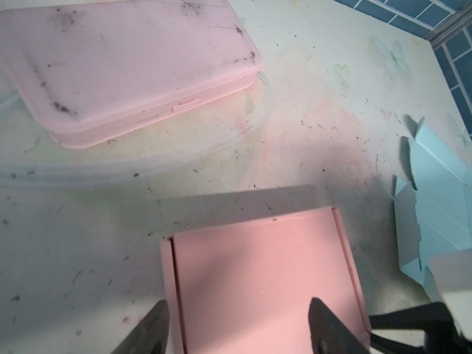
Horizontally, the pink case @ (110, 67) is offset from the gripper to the left.
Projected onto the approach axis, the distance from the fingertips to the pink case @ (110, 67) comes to 11.2 centimeters.
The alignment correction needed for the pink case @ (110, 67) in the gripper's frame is 9.3 centimeters left and 10.0 centimeters up.
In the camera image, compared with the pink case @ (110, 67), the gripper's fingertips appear lower.
